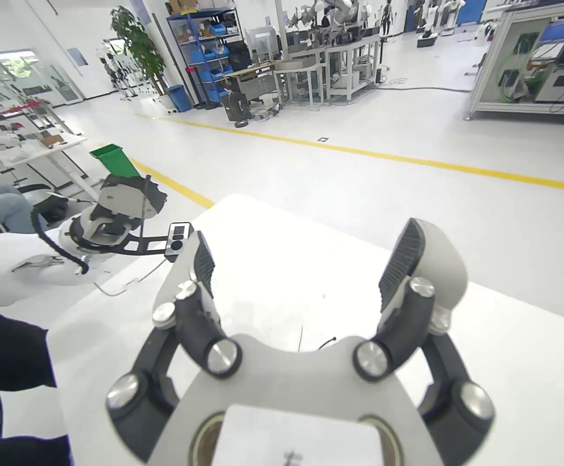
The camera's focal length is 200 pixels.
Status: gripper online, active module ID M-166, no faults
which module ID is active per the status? M-166
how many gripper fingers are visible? There are two gripper fingers.
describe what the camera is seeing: A two-fingered gripper is held over a mostly bare white table in a bright workshop or lab with equipment in the background.
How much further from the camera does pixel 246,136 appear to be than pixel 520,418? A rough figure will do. 10 feet
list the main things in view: A gripper, a white table, a green bin, a tall plant, a blue shelving rack, workbenches and a yellow floor line.
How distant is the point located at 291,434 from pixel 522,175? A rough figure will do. 8 feet
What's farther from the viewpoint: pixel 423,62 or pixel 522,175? Pixel 423,62
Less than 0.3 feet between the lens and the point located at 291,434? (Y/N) Y
